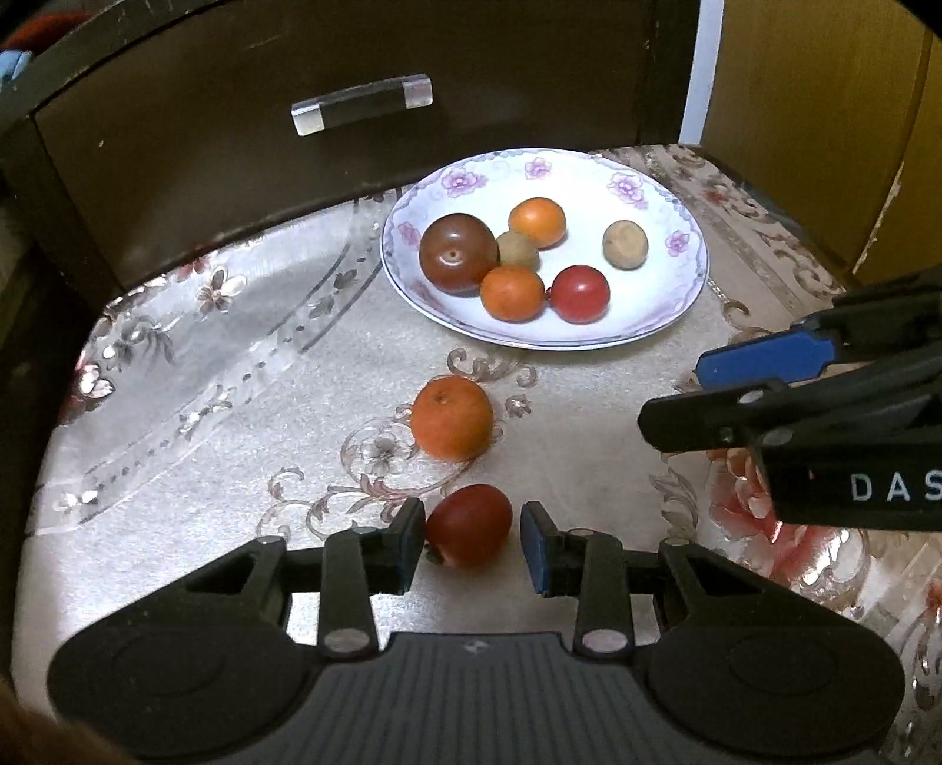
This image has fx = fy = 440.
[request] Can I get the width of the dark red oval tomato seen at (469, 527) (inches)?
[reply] 1.2 inches
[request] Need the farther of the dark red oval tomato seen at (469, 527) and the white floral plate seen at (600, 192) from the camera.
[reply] the white floral plate
